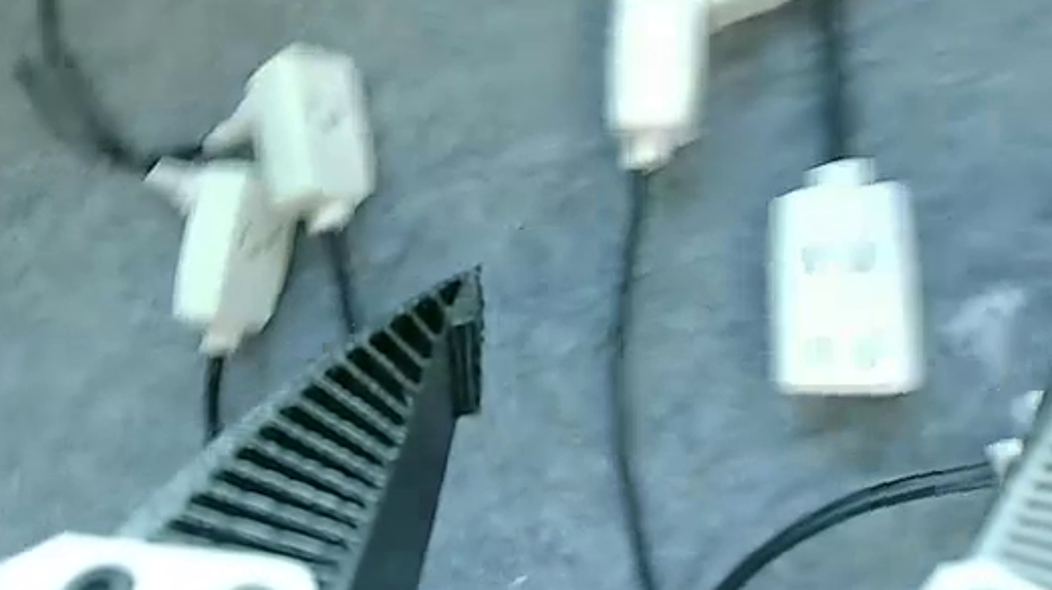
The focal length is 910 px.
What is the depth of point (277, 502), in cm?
9.0
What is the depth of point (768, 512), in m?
0.237
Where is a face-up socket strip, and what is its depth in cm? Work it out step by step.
Position in the image: (843, 288)
Endpoints: (839, 162), (848, 395)
Size in pixels = sqrt((848 - 839)**2 + (395 - 162)**2) = 233 px
Real size ~ 6.1 cm
Distance from the camera = focal length * real size / size in pixels = 910 * 6.1 / 233 = 23.8 cm
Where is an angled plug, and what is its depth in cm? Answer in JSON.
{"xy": [668, 35], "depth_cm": 25.9}
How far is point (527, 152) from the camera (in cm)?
30.4
